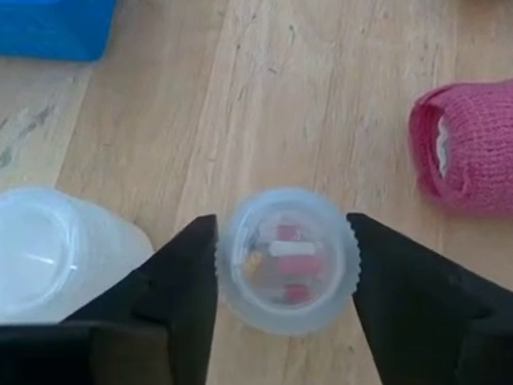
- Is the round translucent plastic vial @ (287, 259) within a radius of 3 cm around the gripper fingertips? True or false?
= True.
